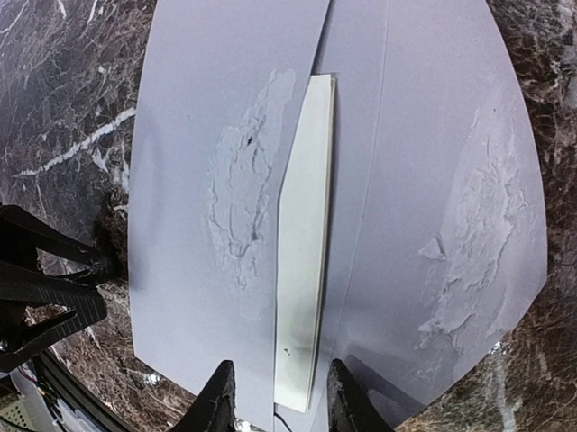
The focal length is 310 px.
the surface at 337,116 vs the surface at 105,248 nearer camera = The surface at 337,116
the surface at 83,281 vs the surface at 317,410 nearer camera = The surface at 317,410
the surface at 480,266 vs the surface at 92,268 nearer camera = The surface at 480,266
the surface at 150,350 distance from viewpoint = 0.153 m
